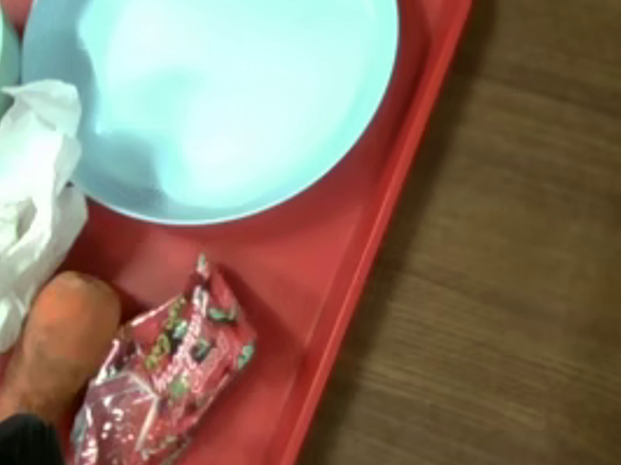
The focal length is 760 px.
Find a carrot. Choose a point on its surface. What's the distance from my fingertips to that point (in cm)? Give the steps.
Where the fingertips would meet: at (346, 453), depth ~ 9.5 cm
Carrot: at (71, 325), depth ~ 31.4 cm
Ahead = object depth - fingertip depth = 31.4 - 9.5 = 21.9 cm
Right of the fingertips ~ -11.5 cm
Down from the fingertips ~ 2.8 cm
Straight-line distance = sqrt(ahead**2 + right**2 + down**2) = sqrt(21.9**2 + (-11.5)**2 + 2.8**2) = 24.9 cm
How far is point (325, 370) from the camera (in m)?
0.32
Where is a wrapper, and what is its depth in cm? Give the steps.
Pixel: (180, 354)
Opposite edges: (98, 372), (188, 439)
Span in the image = sqrt((188 - 98)**2 + (439 - 372)**2) = 112 px
True span ~ 4.8 cm
Depth = focal length * true span / span in the image = 760 * 4.8 / 112 = 32.6 cm
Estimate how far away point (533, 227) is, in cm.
34.2
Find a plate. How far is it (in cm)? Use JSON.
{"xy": [218, 24], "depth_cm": 38.2}
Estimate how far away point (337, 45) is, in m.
0.37
